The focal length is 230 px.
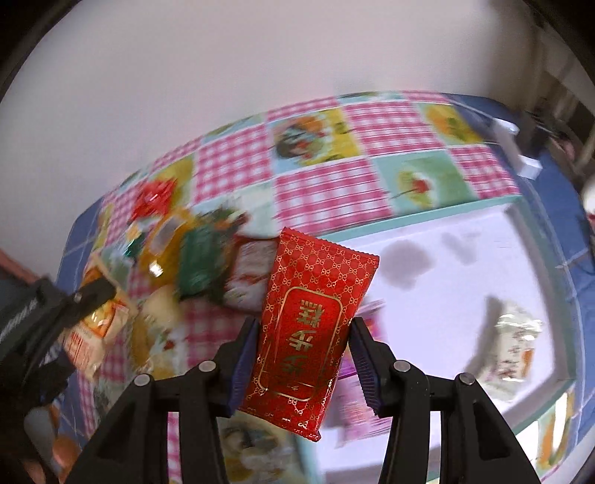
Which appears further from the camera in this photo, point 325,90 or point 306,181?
point 325,90

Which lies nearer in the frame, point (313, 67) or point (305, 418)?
point (305, 418)

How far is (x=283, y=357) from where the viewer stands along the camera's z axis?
0.361 ft

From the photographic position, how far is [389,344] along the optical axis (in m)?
0.180

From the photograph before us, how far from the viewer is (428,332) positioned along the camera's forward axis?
6.88 inches

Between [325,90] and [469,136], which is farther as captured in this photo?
[325,90]

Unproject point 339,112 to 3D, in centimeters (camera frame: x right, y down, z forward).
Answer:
(6.1, -23.9, 30.5)

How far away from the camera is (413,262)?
203 millimetres

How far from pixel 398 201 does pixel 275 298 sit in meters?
0.190

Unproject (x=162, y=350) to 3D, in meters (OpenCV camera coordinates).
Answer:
(-0.168, 0.107, 0.224)

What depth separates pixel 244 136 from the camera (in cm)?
32.5

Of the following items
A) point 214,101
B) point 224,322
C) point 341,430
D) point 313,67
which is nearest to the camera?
point 341,430

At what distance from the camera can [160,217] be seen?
0.314 metres

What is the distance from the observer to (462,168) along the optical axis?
0.770ft

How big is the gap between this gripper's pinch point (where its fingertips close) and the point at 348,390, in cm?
6.6

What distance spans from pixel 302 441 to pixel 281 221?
0.223 meters

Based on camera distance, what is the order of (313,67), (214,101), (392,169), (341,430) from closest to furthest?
(341,430) < (392,169) < (313,67) < (214,101)

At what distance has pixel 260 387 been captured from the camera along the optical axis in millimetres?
107

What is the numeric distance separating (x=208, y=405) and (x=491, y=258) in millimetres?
269

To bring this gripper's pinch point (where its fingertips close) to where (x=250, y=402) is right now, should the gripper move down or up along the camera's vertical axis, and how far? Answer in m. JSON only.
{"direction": "down", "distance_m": 0.039}

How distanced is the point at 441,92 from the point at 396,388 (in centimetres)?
52.5

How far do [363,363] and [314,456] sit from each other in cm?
12.5

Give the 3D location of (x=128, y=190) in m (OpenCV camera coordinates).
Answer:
(-0.372, -0.154, 0.370)

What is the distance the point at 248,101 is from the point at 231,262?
299mm

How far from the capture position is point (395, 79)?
0.963 feet

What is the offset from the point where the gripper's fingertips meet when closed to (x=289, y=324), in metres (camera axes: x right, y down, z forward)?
(-0.007, -0.005, -0.016)

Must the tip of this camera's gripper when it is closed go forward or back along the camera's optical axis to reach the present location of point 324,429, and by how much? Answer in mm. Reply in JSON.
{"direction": "forward", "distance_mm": 32}
